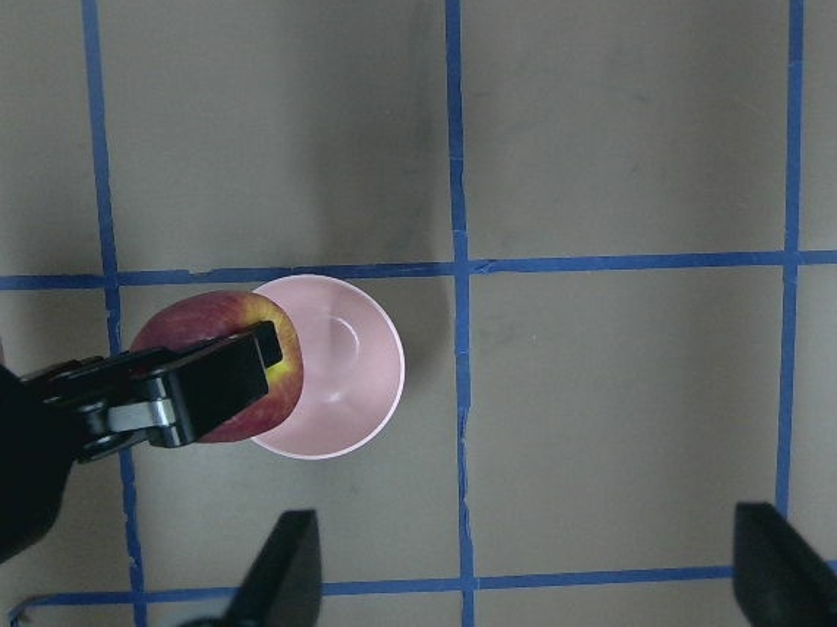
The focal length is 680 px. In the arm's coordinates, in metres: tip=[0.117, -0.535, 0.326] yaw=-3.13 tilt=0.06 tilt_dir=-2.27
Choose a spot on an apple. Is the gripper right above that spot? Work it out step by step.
Apple: at (220, 312)
Going straight down, the gripper lands at: (475, 333)
Error right in the picture ≈ -0.129 m
Error up in the picture ≈ 0.034 m
Picture right, in the arm's axes = (cos(yaw), sin(yaw)) = (cos(-3.13), sin(-3.13)) = (-1.000, -0.012)
Picture up, in the arm's axes = (-sin(yaw), cos(yaw)) = (0.012, -1.000)
Move = error right × picture right + error up × picture up = -0.129 × (-1.000, -0.012) + 0.034 × (0.012, -1.000) = (0.129, -0.032) m
Goal = tip + move = (0.117, -0.535) + (0.129, -0.032) = (0.246, -0.567) m
Length of the move = √(0.129² + (-0.032)²) = 0.133 m
Lined up (within 0.02 m)? 0.133 ≥ 0.02, so no
